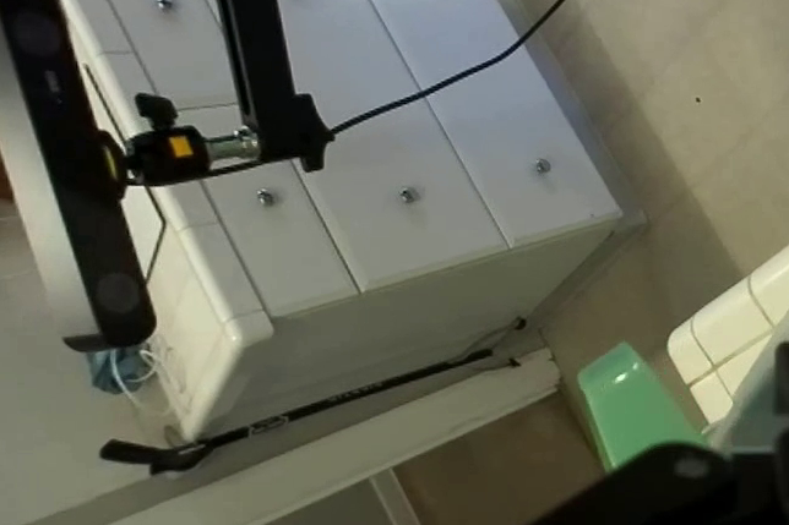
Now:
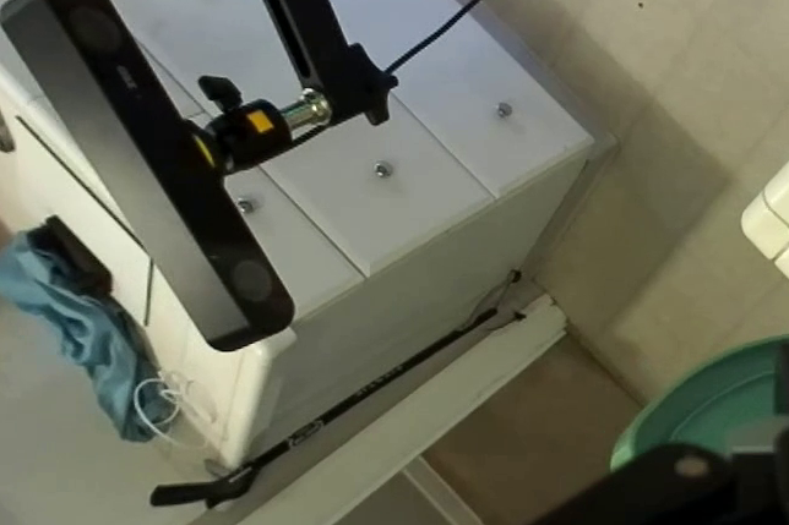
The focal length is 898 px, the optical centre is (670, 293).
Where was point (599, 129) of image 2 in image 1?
[631, 205]
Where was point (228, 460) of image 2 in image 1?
[186, 432]
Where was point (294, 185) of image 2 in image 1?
[317, 188]
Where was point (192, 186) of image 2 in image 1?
[88, 194]
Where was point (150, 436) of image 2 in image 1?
[118, 390]
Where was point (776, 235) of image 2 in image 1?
[695, 363]
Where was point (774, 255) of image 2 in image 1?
[691, 381]
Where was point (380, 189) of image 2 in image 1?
[400, 212]
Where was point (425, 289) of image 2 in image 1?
[421, 316]
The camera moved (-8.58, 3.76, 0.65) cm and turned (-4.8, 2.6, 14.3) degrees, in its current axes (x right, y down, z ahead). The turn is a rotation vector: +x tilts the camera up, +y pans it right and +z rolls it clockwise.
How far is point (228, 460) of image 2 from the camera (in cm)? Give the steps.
Match in image 1: (186, 432)
Lens distortion: small
With the camera's turn undone = (186, 432) rotated by (4.8, -2.6, -14.3) degrees = (181, 480)
Parallax in x = 181 - 228 = -47 px
Pixels from centre = 181 - 670 = -489 px
Depth = (focal length * move right - pixels from centre * move ahead) / parallax = (898 * (-8.58) - (-489) * 0.65) / (-47) = (-7704.84 - (-317.85)) / (-47) = -7386.99 / (-47) = 157.2 cm
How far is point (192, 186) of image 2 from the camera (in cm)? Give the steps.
Match in image 1: (88, 194)
Lens distortion: small
With the camera's turn undone = (88, 194) rotated by (4.8, -2.6, -14.3) degrees = (9, 272)
Parallax in x = 9 - 192 = -183 px
Pixels from centre = 9 - 670 = -661 px
Depth = (focal length * move right - pixels from centre * move ahead) / parallax = (898 * (-8.58) - (-661) * 0.65) / (-183) = (-7704.84 - (-429.65)) / (-183) = -7275.19 / (-183) = 39.8 cm
